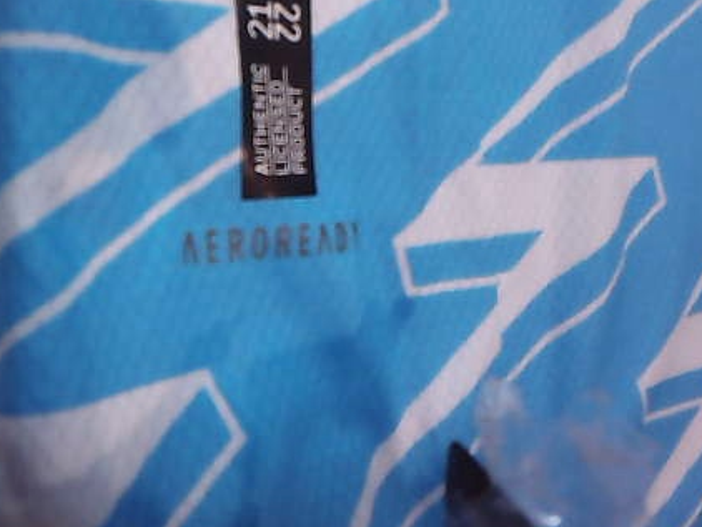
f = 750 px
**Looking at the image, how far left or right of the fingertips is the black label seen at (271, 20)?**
0.7 centimetres to the right

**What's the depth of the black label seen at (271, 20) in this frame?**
12.7 centimetres

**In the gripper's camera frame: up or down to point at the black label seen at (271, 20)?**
up

